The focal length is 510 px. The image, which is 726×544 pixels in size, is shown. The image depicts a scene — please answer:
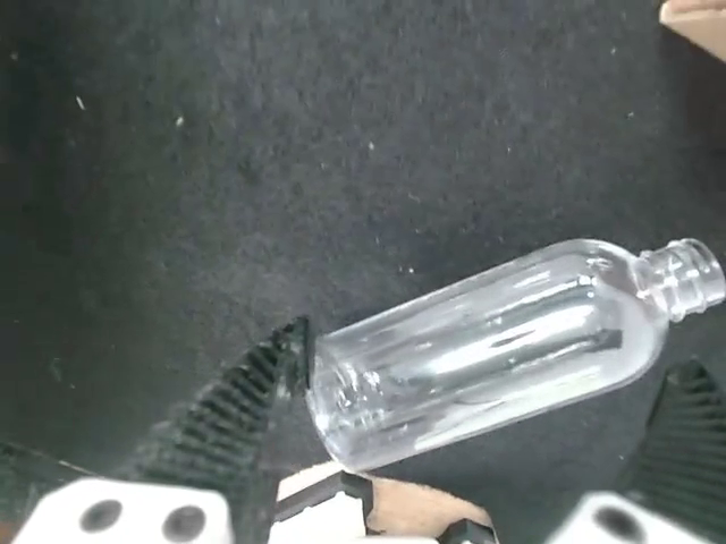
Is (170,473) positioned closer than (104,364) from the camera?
Yes

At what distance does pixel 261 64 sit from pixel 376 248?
2.32 inches

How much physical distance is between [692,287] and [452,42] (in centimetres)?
8.3

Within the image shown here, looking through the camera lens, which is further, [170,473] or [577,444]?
[577,444]

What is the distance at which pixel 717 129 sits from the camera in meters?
0.131

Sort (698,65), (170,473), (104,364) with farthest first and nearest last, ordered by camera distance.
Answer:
(104,364) → (698,65) → (170,473)

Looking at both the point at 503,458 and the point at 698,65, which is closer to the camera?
the point at 698,65

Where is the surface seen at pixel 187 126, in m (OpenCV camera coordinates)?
(-0.046, -0.038, 0.141)

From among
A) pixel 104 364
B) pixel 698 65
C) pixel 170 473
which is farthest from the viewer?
pixel 104 364

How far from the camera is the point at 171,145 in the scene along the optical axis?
143mm

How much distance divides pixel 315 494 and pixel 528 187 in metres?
0.134

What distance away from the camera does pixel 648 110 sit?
0.428 ft

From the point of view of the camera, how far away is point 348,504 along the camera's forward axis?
0.191m

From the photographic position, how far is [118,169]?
0.147m

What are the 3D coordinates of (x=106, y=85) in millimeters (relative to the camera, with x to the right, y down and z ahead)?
(-66, -48, 137)

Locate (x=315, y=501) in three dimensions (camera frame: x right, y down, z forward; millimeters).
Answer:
(-15, 89, 194)

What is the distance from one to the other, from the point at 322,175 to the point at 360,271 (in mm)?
31

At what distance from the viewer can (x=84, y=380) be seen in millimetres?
180

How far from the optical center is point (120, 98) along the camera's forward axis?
13.9 cm

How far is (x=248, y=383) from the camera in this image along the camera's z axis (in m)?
0.101

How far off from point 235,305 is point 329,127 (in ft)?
0.210

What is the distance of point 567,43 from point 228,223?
0.102 meters

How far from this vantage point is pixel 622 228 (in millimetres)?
144
